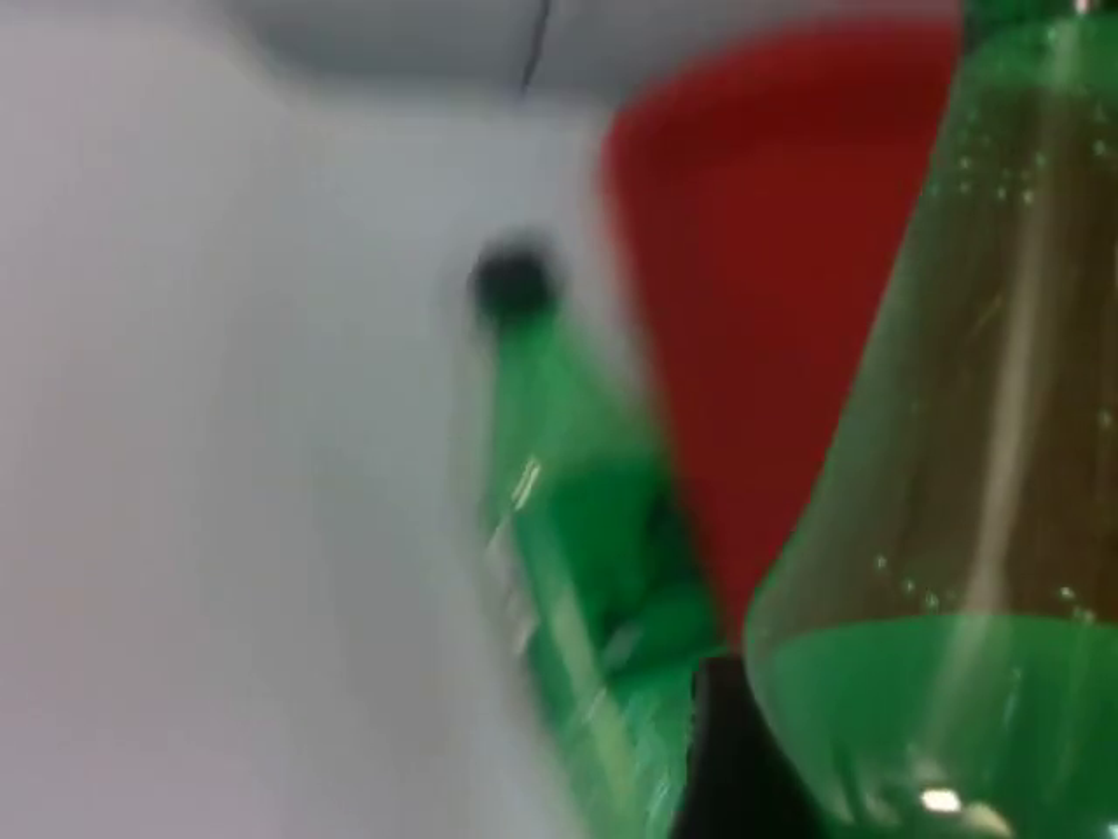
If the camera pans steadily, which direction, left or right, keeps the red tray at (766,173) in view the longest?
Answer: right
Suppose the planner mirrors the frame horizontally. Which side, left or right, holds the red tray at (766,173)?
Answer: left
